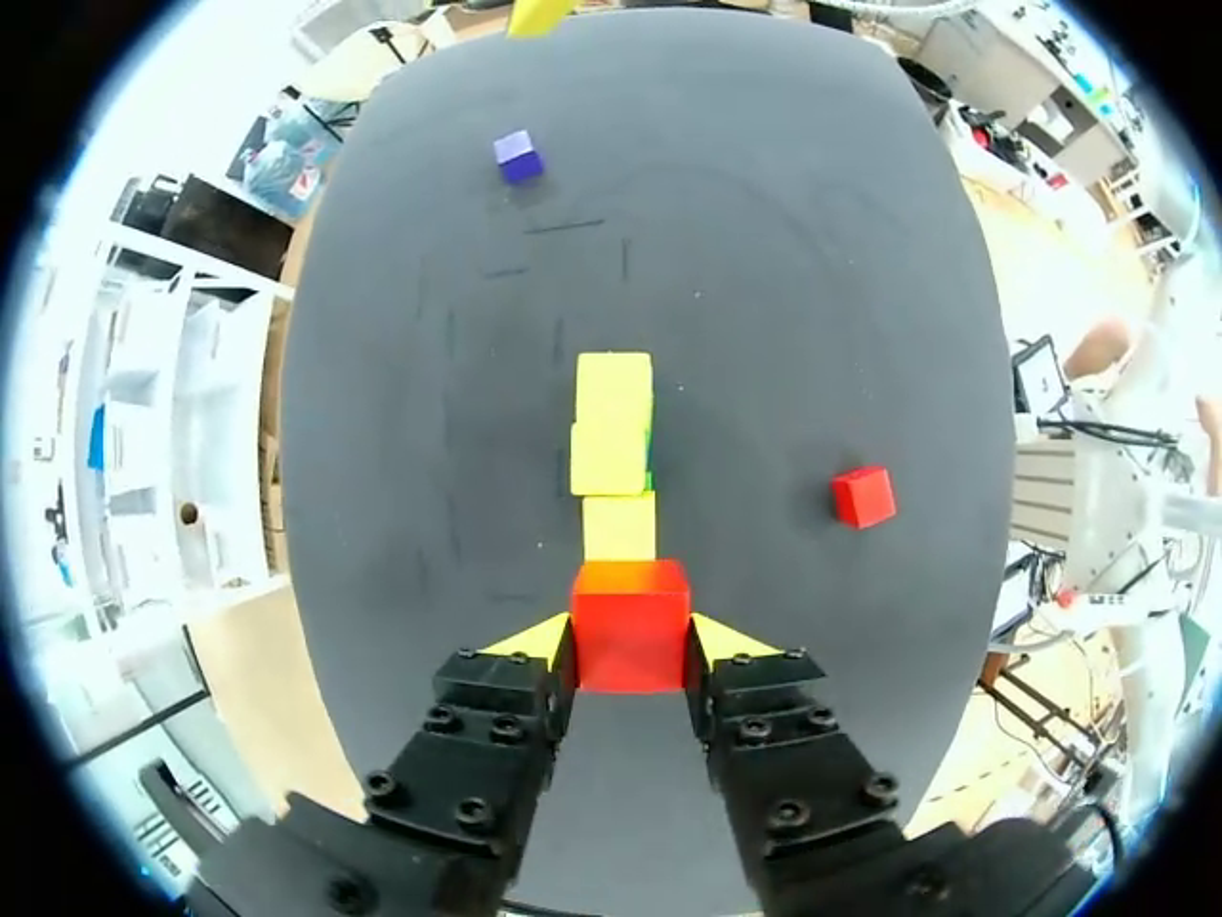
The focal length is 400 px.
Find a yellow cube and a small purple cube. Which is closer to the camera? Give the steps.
Yellow cube: pixel (617, 524), depth ≈ 16.8 cm
Small purple cube: pixel (520, 161), depth ≈ 23.3 cm
Compare the depths: 16.8 < 23.3
Answer: yellow cube
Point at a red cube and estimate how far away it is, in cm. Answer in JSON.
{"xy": [863, 495], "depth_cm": 21.4}
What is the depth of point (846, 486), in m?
0.221
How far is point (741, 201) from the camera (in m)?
0.243
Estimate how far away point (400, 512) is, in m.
0.273
